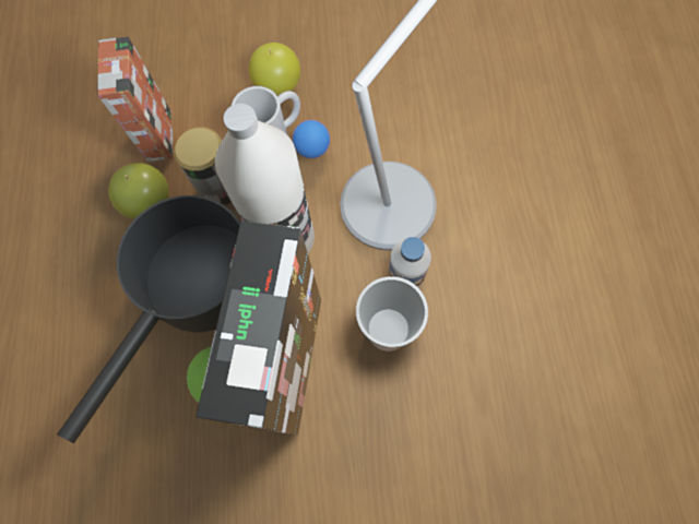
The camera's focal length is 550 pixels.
Q1. Point (441, 304) is how far from the camera?
A1. around 774 mm

Q2. Tell me if the box seen at (263, 333) is beyond 1100 mm from the camera. (yes/no)
A2. no

Q3. Distance from camera: which is greater, the cup seen at (391, 312) or the bottle seen at (262, 173)?
A3. the cup

